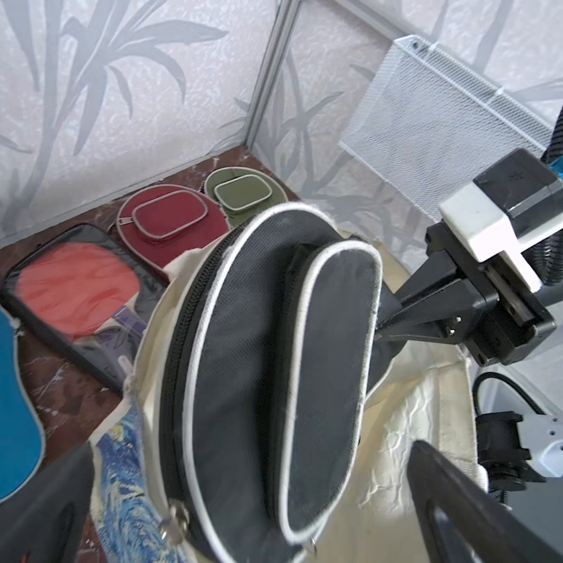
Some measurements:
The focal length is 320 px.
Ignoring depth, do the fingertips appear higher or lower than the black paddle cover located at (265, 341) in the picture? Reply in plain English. In the picture, the fingertips appear lower than the black paddle cover located at (265, 341).
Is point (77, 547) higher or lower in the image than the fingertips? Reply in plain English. In the image, point (77, 547) appears lower than the fingertips.
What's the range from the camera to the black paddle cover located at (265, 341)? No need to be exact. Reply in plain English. It's 14 cm away.
